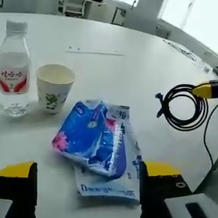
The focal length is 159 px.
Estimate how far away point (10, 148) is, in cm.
22.5
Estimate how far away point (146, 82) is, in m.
0.544
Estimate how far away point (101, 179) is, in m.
0.216
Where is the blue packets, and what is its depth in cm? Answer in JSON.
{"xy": [97, 140], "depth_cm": 24.6}
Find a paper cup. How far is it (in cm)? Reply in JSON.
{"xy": [53, 85], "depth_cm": 26.2}
